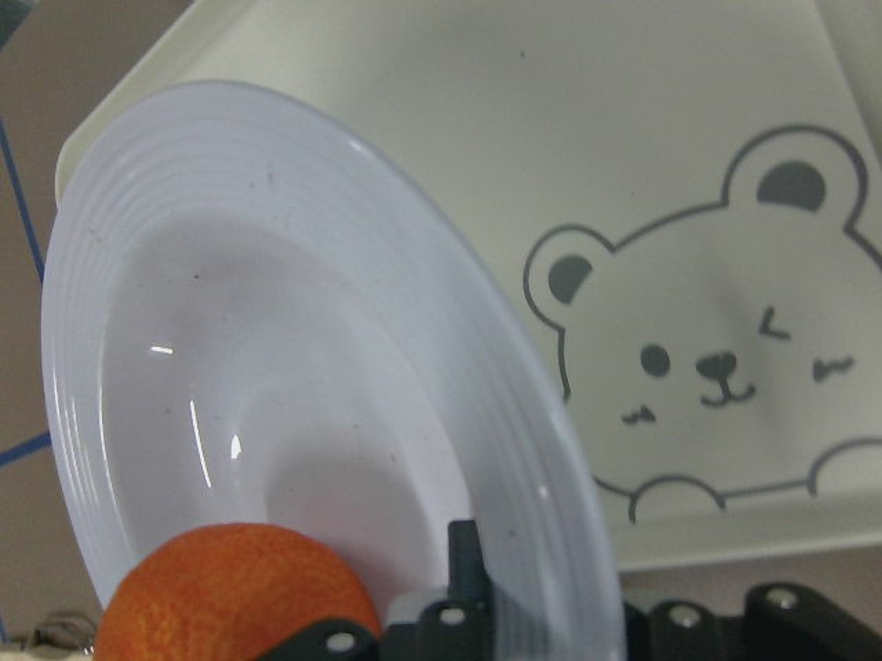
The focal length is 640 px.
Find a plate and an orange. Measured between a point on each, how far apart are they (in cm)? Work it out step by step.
Plate: at (280, 344), depth ≈ 18.1 cm
Orange: at (222, 592), depth ≈ 16.0 cm
Gap in the image plane ≈ 6.2 cm
Depth gap = 18.1 - 16.0 = 2.1 cm
Distance = sqrt(gap in the image plane^2 + depth gap^2) = sqrt(6.2^2 + 2.1^2) = 6.5 cm
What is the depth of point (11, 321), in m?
0.448
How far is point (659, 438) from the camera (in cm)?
20.7
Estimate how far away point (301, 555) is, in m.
0.181
